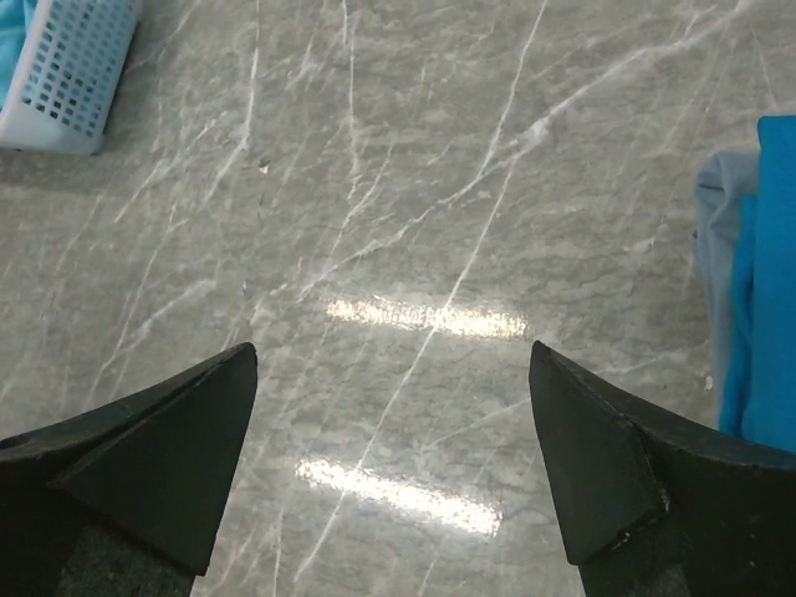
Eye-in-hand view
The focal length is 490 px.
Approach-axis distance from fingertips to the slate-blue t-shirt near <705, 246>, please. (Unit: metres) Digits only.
0.10
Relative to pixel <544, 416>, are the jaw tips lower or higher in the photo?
higher
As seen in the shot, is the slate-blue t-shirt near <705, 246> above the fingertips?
yes
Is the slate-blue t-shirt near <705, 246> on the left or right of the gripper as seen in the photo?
right
